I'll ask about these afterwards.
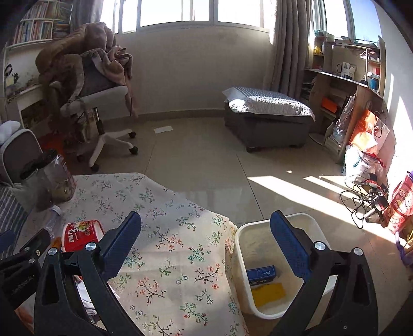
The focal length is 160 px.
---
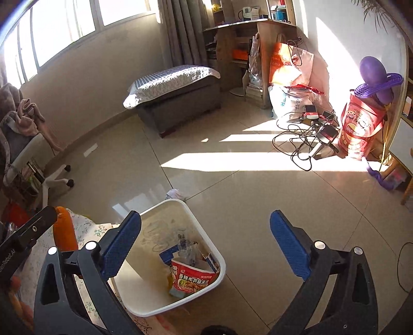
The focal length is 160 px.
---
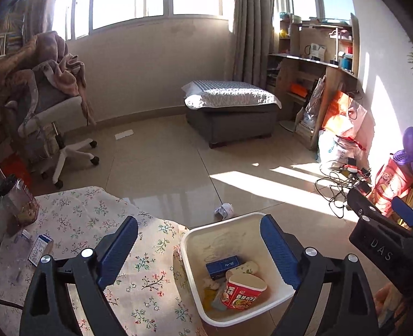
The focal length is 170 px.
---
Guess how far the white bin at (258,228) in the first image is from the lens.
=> That's 0.336m.
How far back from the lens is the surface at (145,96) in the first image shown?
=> Somewhere near 1.528m.
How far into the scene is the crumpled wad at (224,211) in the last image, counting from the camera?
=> Close to 0.637m.
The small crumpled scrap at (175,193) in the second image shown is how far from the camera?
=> Somewhere near 0.628m.
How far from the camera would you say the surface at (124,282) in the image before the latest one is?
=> Its depth is about 0.243m.
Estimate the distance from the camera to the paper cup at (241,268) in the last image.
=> That's 0.416m.
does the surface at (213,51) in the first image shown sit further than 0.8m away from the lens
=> yep
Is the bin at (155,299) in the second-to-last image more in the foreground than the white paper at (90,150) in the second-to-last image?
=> yep
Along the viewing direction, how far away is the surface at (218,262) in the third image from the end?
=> That's 0.260m.
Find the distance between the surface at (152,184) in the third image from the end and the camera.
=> About 0.464m.
